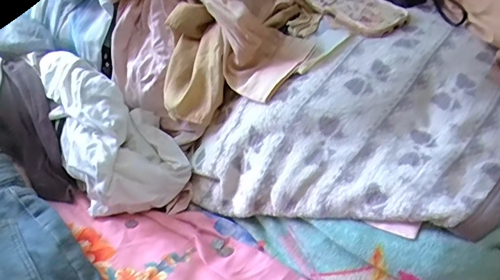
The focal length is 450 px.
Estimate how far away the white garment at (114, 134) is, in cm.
69.7
